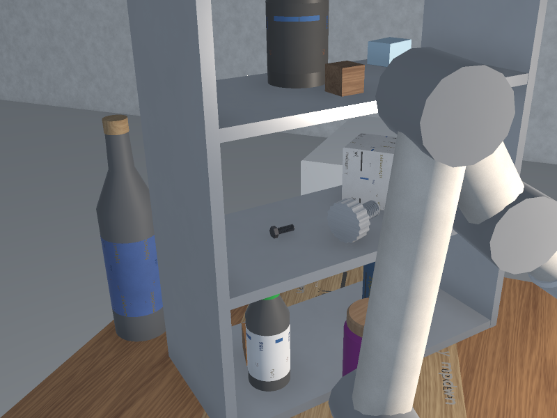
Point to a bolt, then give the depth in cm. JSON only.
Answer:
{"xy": [351, 219], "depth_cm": 64.7}

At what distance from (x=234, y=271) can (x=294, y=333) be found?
21.7 centimetres

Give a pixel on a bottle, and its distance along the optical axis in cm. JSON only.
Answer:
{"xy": [268, 343], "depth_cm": 66.4}

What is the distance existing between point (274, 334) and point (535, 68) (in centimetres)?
42.2

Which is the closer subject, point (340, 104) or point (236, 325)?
point (340, 104)

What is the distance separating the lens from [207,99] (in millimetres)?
483

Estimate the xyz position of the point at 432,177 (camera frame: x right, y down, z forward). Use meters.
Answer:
(0.109, -0.022, 0.418)

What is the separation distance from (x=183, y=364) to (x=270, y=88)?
0.345m

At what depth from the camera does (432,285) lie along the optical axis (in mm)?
457

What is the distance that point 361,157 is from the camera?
28.66 inches

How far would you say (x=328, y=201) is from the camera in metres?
0.772

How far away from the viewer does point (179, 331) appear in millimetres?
703

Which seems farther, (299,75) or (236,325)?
(236,325)

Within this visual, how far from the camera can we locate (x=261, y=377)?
0.686m

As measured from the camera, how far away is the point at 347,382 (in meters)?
0.547

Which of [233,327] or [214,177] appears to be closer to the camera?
[214,177]

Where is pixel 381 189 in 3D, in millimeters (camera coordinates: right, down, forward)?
(127, -24, 732)

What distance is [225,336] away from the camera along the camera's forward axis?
0.580 metres

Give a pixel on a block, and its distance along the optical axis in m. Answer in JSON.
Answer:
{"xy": [386, 50], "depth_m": 0.712}

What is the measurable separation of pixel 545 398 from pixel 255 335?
0.348 meters
